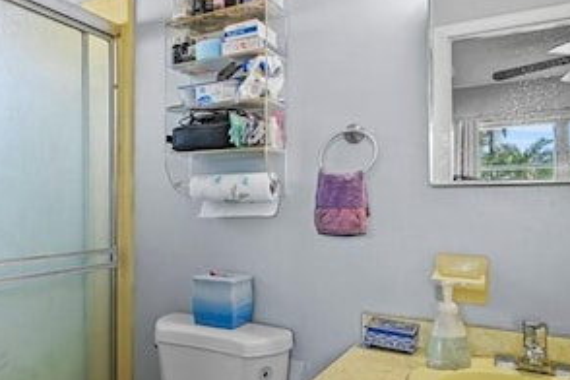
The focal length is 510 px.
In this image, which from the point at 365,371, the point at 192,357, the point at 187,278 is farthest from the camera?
the point at 187,278

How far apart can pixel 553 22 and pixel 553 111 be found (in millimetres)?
212

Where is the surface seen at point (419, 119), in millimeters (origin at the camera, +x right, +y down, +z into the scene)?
(342, -188, 1497)

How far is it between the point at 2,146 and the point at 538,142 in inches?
55.9

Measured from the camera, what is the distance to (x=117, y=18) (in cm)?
188

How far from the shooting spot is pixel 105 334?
5.90ft

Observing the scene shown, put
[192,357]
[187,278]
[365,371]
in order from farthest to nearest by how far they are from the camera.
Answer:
[187,278] → [192,357] → [365,371]

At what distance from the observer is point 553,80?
1.39 metres

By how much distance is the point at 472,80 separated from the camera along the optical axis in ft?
4.74

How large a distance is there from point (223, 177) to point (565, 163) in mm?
863

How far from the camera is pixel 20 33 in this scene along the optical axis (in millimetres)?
1465

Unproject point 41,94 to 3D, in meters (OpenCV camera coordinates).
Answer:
(-0.79, -0.32, 1.53)

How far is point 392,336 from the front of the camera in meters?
1.43

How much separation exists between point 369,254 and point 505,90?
1.75 feet

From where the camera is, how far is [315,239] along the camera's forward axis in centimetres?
160

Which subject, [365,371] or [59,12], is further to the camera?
[59,12]

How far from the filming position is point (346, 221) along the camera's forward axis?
1.51 meters

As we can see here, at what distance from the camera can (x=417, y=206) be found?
148 cm

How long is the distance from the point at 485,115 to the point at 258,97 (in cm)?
59

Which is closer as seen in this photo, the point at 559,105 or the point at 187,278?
the point at 559,105

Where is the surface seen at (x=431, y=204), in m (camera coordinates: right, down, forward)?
(0.37, 0.04, 1.47)

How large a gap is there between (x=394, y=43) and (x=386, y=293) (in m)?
0.69
